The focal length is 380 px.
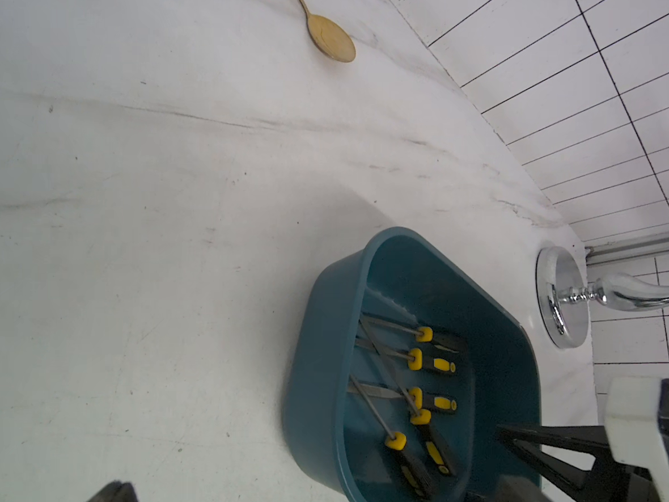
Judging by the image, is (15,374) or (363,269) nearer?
(15,374)

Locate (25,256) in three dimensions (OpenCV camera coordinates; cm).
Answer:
(-13.8, 0.3, 15.9)

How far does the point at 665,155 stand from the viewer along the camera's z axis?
607 mm

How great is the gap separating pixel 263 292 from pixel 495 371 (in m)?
0.248

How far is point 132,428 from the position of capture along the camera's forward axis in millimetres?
174

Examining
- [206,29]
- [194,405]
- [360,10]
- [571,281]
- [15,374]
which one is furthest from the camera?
[571,281]

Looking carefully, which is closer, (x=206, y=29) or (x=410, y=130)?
(x=206, y=29)

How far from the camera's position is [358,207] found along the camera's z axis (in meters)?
0.333

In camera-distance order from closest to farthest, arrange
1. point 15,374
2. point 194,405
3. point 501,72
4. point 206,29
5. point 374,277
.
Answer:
1. point 15,374
2. point 194,405
3. point 206,29
4. point 374,277
5. point 501,72

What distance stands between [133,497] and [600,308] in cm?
90.4

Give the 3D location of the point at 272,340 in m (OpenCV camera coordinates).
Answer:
(-0.040, 0.055, 0.243)

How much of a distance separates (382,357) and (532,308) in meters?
0.352

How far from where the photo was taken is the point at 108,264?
0.599 feet

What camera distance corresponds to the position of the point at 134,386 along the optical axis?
17.9 centimetres

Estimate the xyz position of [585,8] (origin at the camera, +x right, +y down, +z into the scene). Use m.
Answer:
(0.267, -0.242, 0.453)

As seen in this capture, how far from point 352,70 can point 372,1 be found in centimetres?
10.2

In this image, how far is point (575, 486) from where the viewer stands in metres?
0.236

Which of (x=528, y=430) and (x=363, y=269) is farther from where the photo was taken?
(x=528, y=430)

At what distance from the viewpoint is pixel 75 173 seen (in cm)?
18.1

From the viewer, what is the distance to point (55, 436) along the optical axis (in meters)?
0.152

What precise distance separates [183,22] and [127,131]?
0.087 metres

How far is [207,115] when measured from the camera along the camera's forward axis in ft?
0.799

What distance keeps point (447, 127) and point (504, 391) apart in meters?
0.290
